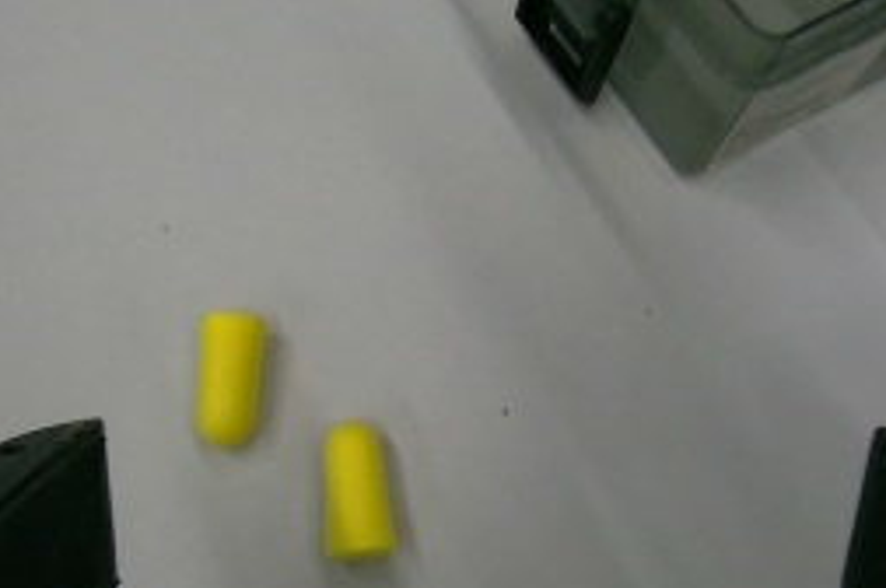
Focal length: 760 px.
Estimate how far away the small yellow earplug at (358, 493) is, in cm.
13.7
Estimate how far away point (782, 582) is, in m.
0.136
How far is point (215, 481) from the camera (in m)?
0.144
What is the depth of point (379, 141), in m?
0.165
